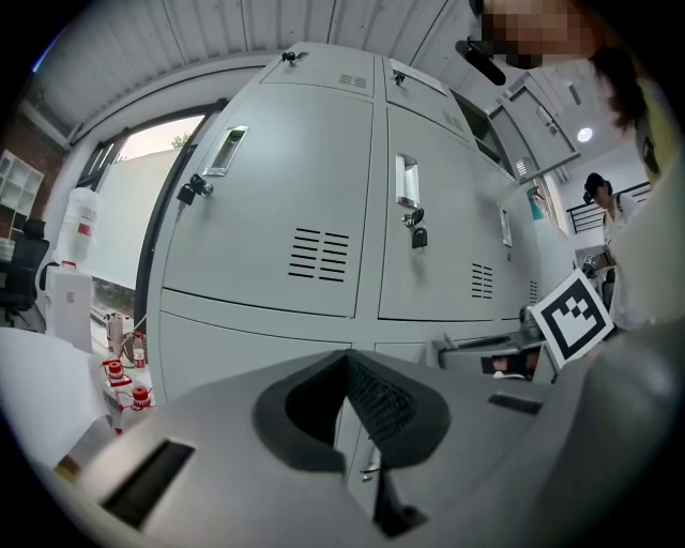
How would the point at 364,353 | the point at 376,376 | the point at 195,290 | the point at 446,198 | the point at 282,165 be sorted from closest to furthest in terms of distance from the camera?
the point at 376,376, the point at 364,353, the point at 195,290, the point at 282,165, the point at 446,198

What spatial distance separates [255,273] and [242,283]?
0.019 m

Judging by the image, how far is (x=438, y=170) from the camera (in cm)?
25.2

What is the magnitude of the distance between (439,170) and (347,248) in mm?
251

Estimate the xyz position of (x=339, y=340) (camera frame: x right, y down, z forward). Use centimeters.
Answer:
(-0.5, 8.1, 18.4)

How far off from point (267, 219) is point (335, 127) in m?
0.201

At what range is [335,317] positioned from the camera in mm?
186

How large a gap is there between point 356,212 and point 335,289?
0.348 ft

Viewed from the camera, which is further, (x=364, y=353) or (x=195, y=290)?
(x=195, y=290)

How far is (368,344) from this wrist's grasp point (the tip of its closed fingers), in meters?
0.091

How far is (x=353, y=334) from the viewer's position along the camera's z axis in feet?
0.617

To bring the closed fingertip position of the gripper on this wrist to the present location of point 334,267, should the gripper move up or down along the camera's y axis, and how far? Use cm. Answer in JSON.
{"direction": "up", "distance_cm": 6.1}

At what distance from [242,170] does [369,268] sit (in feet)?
0.737

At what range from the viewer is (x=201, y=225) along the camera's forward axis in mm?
166

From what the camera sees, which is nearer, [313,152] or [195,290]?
[195,290]

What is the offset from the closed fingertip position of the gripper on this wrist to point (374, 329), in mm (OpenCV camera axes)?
(30, 17, 84)

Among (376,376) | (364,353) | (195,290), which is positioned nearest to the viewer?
(376,376)

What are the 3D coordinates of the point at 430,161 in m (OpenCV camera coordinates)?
(0.167, -0.216, 0.252)

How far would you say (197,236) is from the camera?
0.535 feet

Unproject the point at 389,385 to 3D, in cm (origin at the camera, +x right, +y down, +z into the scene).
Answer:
(2.1, 5.3, 6.5)

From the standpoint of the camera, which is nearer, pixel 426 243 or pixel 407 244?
pixel 426 243

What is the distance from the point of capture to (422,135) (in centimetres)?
25.9

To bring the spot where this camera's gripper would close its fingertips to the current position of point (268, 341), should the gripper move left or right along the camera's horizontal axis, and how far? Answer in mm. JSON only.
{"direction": "left", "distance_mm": 95}

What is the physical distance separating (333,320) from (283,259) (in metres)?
0.093

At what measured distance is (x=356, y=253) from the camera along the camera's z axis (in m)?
0.201

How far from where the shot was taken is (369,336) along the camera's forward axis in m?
0.191

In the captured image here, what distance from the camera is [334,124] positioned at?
219 millimetres
